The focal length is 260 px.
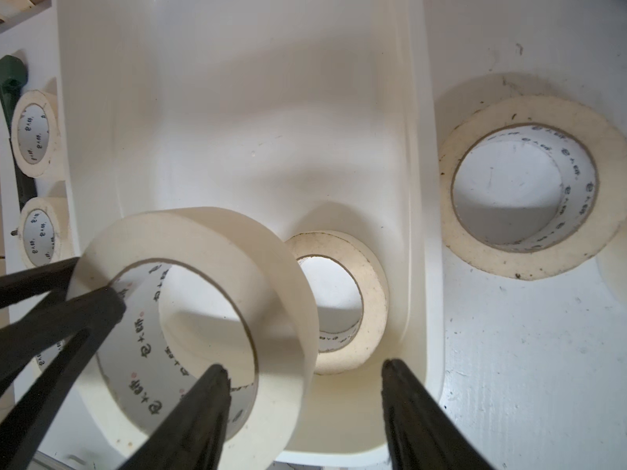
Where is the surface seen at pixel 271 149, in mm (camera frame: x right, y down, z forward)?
(-45, -84, 274)

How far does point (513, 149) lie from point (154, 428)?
0.296 m

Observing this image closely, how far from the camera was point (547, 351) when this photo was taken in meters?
0.217

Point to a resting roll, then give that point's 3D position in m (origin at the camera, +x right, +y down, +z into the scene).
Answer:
(372, 284), at (0.047, 0.037, 0.217)

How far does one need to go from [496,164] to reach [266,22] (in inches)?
9.89

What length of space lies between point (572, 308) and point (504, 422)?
10.2 cm

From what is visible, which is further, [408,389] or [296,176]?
[296,176]

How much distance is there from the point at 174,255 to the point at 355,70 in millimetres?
223

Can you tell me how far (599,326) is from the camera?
0.679 ft

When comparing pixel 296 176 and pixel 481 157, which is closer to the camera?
pixel 481 157

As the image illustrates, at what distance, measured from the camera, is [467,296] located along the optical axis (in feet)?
0.758

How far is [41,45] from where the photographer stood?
0.386 m

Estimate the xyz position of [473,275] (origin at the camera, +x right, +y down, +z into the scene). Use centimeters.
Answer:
(13.3, 3.1, 22.9)

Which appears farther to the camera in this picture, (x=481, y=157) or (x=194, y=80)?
(x=194, y=80)

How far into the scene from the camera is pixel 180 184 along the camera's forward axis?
313 mm

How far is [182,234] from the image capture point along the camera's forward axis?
0.107 meters

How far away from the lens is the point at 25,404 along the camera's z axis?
96mm

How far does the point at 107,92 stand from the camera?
0.912 ft
